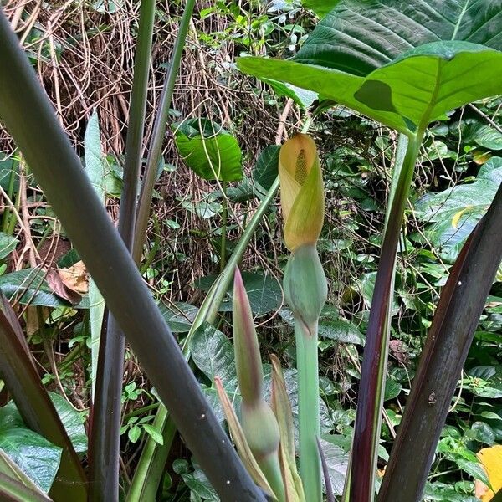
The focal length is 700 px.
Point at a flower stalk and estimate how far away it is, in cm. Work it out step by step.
Position in the image: (253, 392)
Opposite edges: (235, 270), (280, 501)
Size in pixels = √((280 - 235)² + (501 - 270)²) = 235 px
Physical size ≈ 19.4 cm
Distance = focal length · physical size / size in pixels = 700 · 19.4 / 235 = 57.8 cm
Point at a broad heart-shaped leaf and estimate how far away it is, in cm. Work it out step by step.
Position in the image: (208, 150)
Opposite edges: (175, 124), (242, 177)
Size in pixels = √((242 - 175)² + (177 - 124)²) = 85 px
Physical size ≈ 13.3 cm
Distance = focal length · physical size / size in pixels = 700 · 13.3 / 85 = 109.5 cm
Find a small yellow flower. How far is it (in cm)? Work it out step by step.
Position in the image: (300, 192)
Opposite edges: (299, 134), (303, 244)
Size in pixels = √((303 - 299)² + (244 - 134)²) = 110 px
Physical size ≈ 9.6 cm
Distance = focal length · physical size / size in pixels = 700 · 9.6 / 110 = 61.1 cm
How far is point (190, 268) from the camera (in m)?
1.173
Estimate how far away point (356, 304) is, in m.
1.334
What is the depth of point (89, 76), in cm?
116.7
